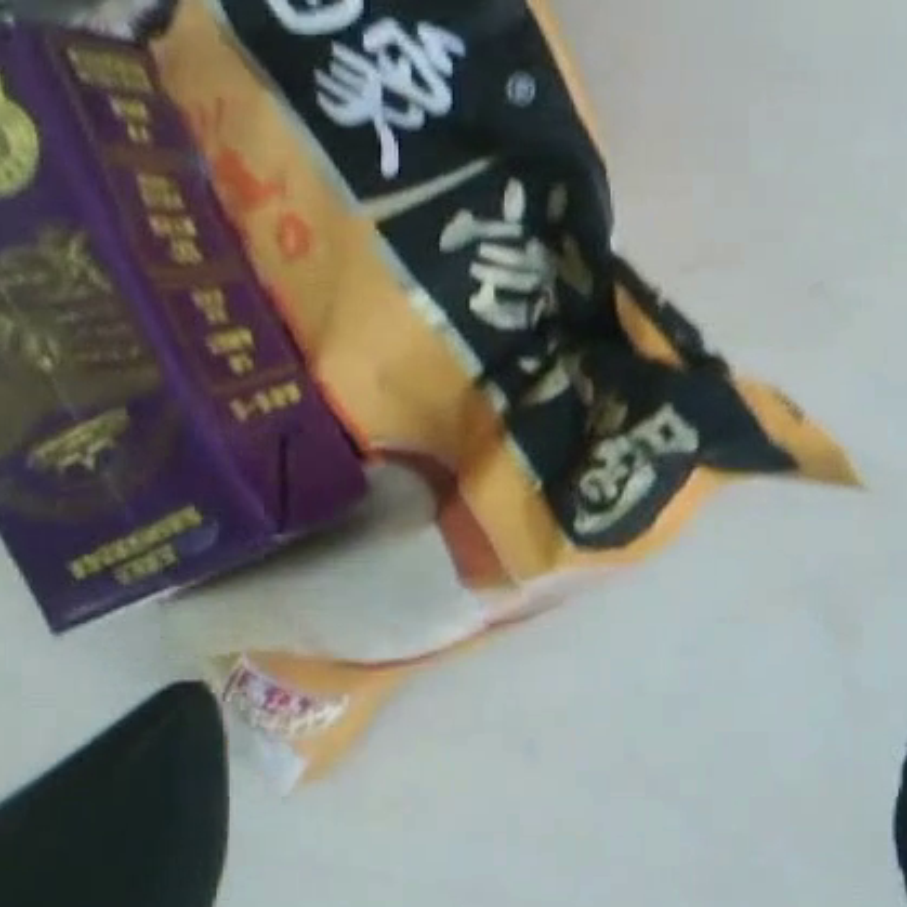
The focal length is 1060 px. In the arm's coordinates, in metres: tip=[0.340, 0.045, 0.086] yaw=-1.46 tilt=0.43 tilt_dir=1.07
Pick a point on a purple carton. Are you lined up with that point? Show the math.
Purple carton: pixel (126, 401)
Going straight down, the gripper lands at: (730, 588)
Error right in the picture ≈ -0.081 m
Error up in the picture ≈ 0.036 m
Picture right, in the arm's axes = (cos(yaw), sin(yaw)) = (cos(-1.46), sin(-1.46)) = (0.111, -0.994)
Picture up, in the arm's axes = (-sin(yaw), cos(yaw)) = (0.994, 0.111)
Move = error right × picture right + error up × picture up = -0.081 × (0.111, -0.994) + 0.036 × (0.994, 0.111) = (0.027, 0.085) m
Target = tip + move = (0.340, 0.045) + (0.027, 0.085) = (0.367, 0.130) m
Length of the move = √(0.027² + 0.085²) = 0.089 m
Lined up (within 0.02 m)? 0.089 ≥ 0.02, so no
